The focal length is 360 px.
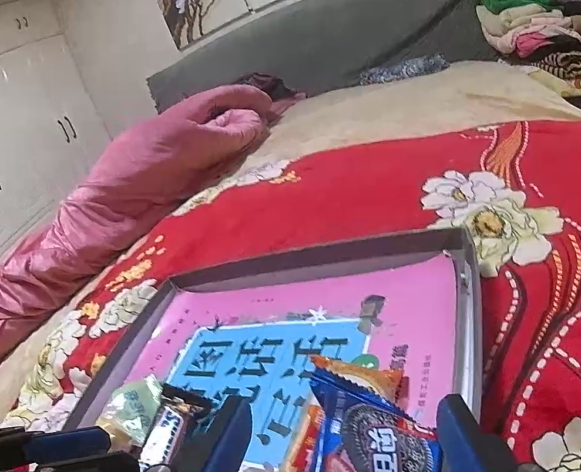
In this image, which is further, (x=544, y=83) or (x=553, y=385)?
(x=544, y=83)

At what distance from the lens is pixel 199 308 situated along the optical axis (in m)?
0.35

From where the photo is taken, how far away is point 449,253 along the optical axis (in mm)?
232

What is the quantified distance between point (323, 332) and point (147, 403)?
5.80 inches

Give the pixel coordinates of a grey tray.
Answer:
(472, 320)

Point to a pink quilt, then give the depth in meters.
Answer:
(134, 191), 0.786 meters

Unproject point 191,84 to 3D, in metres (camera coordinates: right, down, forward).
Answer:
(-0.672, -1.017, 2.194)

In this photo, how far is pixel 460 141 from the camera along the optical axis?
0.47 metres

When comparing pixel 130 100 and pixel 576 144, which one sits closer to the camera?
pixel 576 144

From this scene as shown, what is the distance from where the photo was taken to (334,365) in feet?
0.59

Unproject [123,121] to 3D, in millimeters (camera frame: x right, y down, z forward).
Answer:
(-1374, -983, 2639)

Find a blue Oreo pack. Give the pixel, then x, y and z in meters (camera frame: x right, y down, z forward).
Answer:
[375, 467], at (0.029, 0.082, 0.107)

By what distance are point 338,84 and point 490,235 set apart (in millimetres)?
1826

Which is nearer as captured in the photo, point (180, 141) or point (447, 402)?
point (447, 402)

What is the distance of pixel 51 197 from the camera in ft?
7.29

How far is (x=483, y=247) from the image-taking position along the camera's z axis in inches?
9.65

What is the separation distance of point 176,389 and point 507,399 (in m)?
0.21

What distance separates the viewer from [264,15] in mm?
1922

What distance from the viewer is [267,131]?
1.32 m

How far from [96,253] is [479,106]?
34.84 inches
